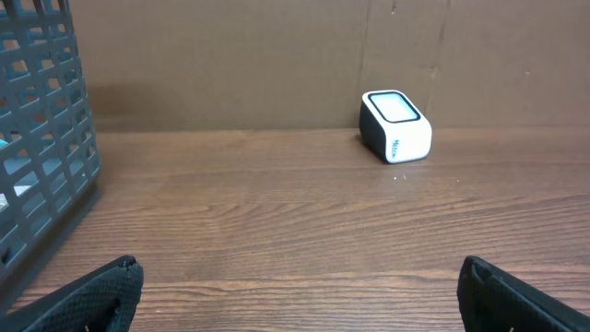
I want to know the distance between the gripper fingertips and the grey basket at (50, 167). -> Straight-line range from the fingertips to the grey basket: 12.7 inches.
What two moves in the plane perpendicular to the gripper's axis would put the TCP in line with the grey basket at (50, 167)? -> The alignment correction needed for the grey basket at (50, 167) in the gripper frame is 9.8 inches left and 2.4 inches down.
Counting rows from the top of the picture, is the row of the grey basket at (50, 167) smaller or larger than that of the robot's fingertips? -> The row number is smaller for the grey basket at (50, 167).
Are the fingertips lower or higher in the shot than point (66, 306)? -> In the shot, the fingertips appear higher than point (66, 306).
